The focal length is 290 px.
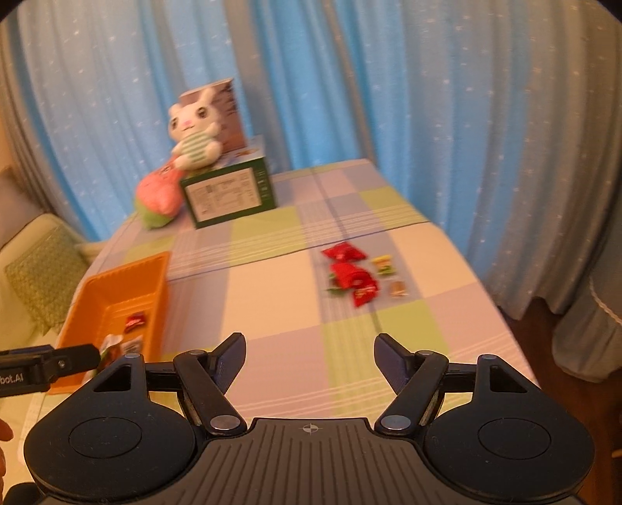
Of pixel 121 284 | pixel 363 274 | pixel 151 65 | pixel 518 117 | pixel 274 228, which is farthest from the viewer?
pixel 151 65

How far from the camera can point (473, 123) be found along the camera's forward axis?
75.0cm

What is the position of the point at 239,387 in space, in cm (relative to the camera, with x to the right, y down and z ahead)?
(-8.8, 16.5, 32.4)

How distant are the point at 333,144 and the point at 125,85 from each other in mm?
783

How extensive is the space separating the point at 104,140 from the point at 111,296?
0.878 meters

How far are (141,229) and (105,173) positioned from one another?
639mm

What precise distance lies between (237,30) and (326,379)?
2.786 feet

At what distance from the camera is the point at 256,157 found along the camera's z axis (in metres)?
0.601

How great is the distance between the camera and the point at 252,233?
1.944 ft

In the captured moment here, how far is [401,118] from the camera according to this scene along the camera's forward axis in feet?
2.685

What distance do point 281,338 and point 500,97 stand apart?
924 millimetres

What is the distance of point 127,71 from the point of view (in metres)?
0.723

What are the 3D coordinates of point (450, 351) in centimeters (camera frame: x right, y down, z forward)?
(17.0, 11.8, 31.1)

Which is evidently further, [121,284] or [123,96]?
[123,96]

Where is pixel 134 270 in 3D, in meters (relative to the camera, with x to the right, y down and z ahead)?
(-0.327, 0.030, 0.470)

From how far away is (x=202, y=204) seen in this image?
626 millimetres

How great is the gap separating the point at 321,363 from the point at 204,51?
3.088 feet

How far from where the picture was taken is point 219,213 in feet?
2.119

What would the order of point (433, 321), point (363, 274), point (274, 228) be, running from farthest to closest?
point (274, 228) → point (363, 274) → point (433, 321)

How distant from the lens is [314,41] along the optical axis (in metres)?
0.701

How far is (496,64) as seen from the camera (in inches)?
23.95

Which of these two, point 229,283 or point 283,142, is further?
point 283,142
